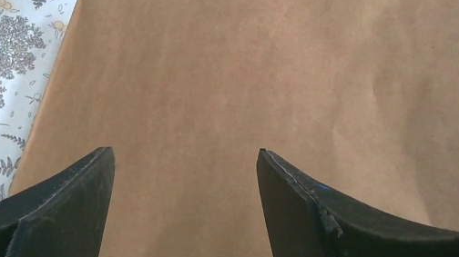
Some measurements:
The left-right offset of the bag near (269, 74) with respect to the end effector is 4.2 cm right.
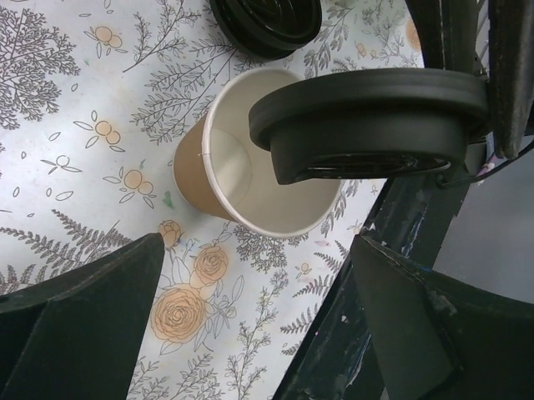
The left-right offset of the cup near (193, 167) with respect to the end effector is 3.3 cm left.
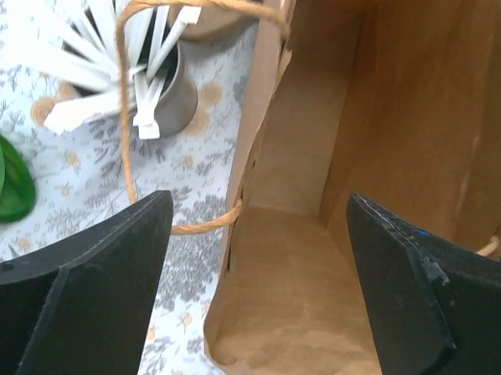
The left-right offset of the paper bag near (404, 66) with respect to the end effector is 12.3 cm right.
